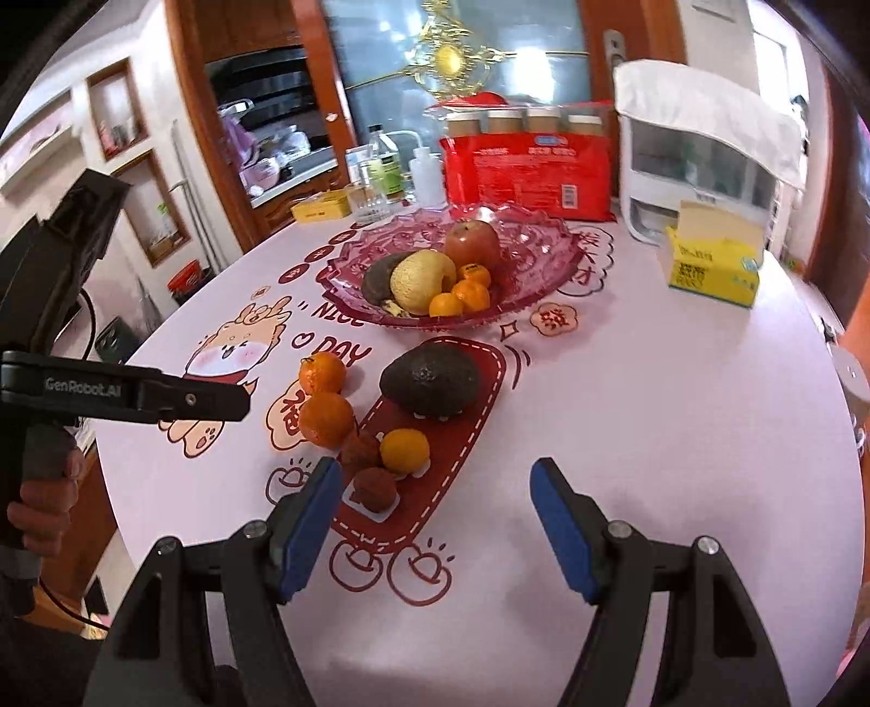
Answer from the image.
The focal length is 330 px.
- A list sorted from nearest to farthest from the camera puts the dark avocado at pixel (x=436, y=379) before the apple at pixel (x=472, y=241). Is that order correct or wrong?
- Correct
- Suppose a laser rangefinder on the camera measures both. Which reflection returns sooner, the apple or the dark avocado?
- The dark avocado
